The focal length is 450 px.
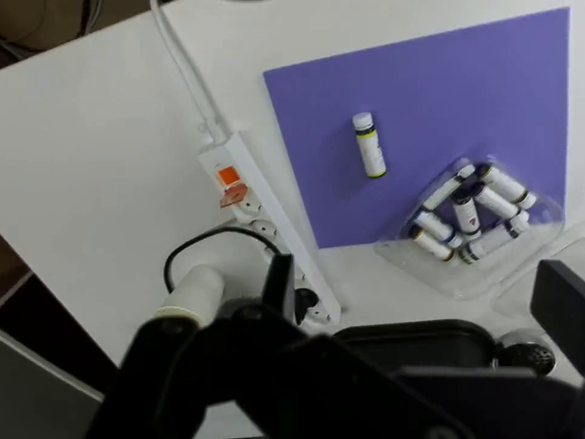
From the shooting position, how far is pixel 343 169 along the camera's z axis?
573 millimetres

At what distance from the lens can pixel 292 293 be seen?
14.5 centimetres

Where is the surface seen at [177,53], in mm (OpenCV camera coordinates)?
(-130, -190, 525)

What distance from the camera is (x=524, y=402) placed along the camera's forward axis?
84 millimetres

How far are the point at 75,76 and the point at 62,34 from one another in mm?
1090

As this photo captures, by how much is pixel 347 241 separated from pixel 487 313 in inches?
9.97

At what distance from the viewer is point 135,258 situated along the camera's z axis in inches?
28.62

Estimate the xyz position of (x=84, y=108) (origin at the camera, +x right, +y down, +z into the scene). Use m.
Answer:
(-0.260, -0.139, 0.591)

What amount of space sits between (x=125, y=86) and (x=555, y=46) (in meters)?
0.49

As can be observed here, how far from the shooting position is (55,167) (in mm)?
652

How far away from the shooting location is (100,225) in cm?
69.9

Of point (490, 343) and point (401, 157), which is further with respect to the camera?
point (490, 343)

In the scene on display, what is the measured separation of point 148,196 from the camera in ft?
2.14

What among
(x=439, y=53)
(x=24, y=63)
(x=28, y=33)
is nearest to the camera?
(x=439, y=53)

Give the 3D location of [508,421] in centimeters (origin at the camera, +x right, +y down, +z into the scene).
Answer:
(4.0, 3.8, 8.0)

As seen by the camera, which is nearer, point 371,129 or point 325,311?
point 371,129

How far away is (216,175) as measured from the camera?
1.861ft

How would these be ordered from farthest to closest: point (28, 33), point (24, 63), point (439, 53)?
point (28, 33) > point (24, 63) > point (439, 53)

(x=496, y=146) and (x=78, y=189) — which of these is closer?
(x=496, y=146)

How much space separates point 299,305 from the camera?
0.67 m

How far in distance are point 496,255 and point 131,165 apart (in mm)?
517

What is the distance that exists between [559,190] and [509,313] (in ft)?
0.72

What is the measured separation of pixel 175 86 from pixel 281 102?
12.8 cm
